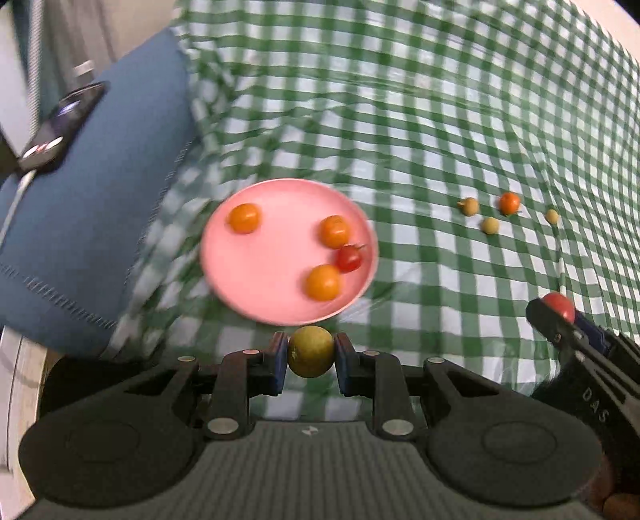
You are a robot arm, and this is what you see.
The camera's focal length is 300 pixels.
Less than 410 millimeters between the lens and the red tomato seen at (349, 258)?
Yep.
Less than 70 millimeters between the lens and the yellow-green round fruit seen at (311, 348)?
Nope.
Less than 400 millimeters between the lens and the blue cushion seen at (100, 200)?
Yep.
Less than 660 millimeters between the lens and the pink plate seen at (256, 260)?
Yep.
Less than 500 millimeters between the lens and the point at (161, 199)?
Yep.
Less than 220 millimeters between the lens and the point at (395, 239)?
Nope.
